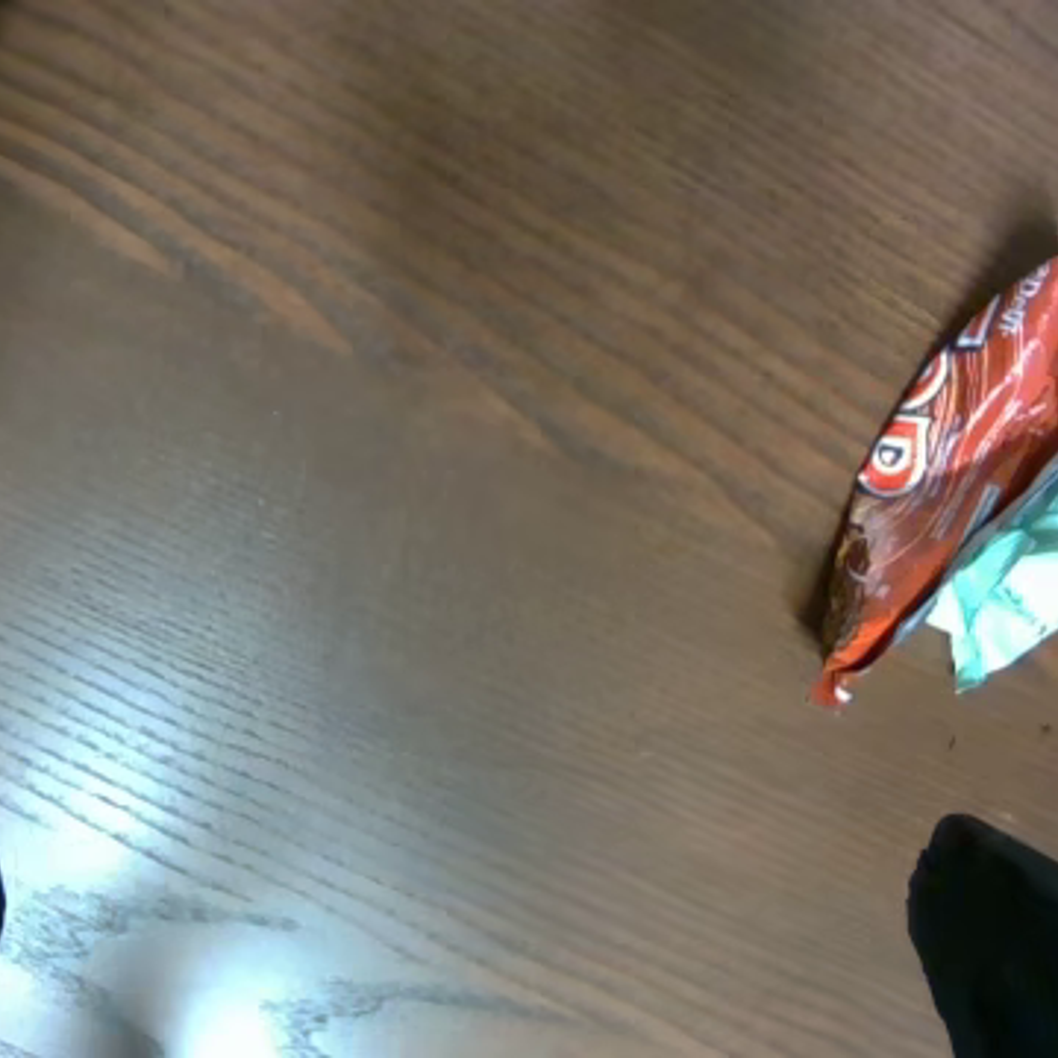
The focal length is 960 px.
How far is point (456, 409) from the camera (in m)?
0.317
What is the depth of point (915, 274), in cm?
33.2
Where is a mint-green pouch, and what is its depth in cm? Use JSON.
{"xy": [1038, 568], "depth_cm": 30.1}
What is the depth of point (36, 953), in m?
0.316
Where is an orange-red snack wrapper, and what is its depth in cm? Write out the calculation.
Pixel: (991, 421)
Opposite edges: (888, 423), (993, 521)
Span in pixels = √((993 − 888)² + (521 − 423)²) = 144 px
Real span ≈ 4.7 cm
Depth = focal length × real span / span in pixels = 960 × 4.7 / 144 = 31.3 cm
